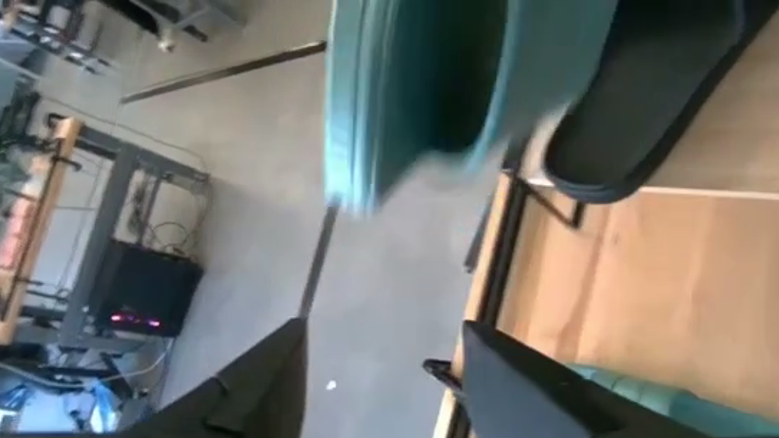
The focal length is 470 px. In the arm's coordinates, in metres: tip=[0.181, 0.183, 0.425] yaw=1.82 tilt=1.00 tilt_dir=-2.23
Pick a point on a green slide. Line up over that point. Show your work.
Green slide: pixel (412, 86)
Spot straight below the gripper: (710, 416)
Offset right in the image ≈ -0.011 m
Offset up in the image ≈ 0.104 m
Image right, in the arm's axes = (cos(yaw), sin(yaw)) = (cos(1.82), sin(1.82)) = (-0.247, 0.969)
Image up, in the arm's axes = (-sin(yaw), cos(yaw)) = (-0.969, -0.247)
Move = offset right × image right + offset up × image up = -0.011 × (-0.247, 0.969) + 0.104 × (-0.969, -0.247) = (-0.098, -0.036) m
Goal = tip + move = (0.181, 0.183) + (-0.098, -0.036) = (0.083, 0.147) m
Distance to move = √((-0.098)² + (-0.036)²) = 0.104 m
Lined up before the move (within 0.02 m)? 0.104 ≥ 0.02, so no
